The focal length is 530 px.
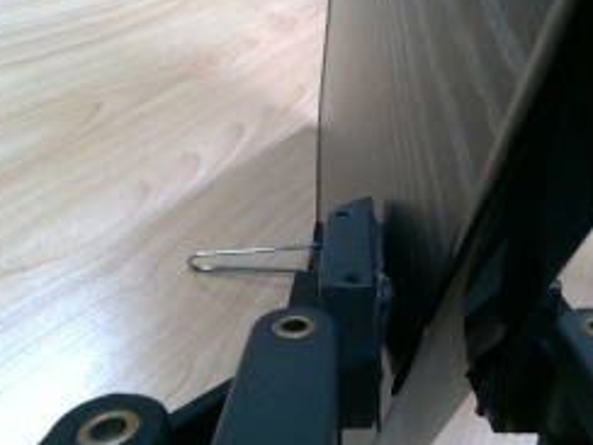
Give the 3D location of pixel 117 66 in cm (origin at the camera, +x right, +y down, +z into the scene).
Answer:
(-11.8, -10.4, 37.4)

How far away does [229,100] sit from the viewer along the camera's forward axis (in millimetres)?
394

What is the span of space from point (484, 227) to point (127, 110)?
324 millimetres

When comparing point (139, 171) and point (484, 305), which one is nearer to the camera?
point (484, 305)

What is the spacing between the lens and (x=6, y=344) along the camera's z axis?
0.24m

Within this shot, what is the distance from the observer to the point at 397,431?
97mm

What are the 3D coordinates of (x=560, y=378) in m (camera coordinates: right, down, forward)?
(0.037, 0.022, 0.069)

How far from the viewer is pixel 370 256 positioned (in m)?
0.09

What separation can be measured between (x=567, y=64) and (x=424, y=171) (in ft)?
0.13

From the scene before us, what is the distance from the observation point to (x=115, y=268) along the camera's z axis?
0.28m

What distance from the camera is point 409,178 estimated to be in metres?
0.10

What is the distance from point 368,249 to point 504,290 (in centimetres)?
3.3

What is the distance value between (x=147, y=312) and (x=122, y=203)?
0.228 feet

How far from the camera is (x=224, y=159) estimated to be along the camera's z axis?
1.168ft

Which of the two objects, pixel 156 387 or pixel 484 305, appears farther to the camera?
pixel 156 387

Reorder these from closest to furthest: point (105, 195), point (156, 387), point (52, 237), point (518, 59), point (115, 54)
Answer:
1. point (518, 59)
2. point (156, 387)
3. point (52, 237)
4. point (105, 195)
5. point (115, 54)

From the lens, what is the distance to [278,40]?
465mm

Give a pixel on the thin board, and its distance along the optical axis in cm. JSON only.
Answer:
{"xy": [419, 103], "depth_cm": 9.4}
